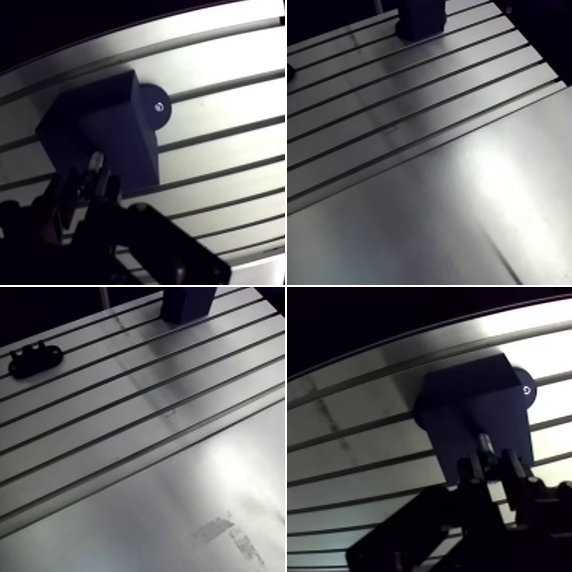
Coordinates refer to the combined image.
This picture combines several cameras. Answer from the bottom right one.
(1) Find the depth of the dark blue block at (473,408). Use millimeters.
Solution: 200mm
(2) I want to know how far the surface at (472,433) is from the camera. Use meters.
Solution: 0.211m
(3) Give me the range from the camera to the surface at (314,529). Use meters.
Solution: 0.401m
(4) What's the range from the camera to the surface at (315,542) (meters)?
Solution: 0.420m
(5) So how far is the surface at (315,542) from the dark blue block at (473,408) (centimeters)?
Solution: 36.5cm
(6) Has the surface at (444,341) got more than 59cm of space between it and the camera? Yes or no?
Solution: no
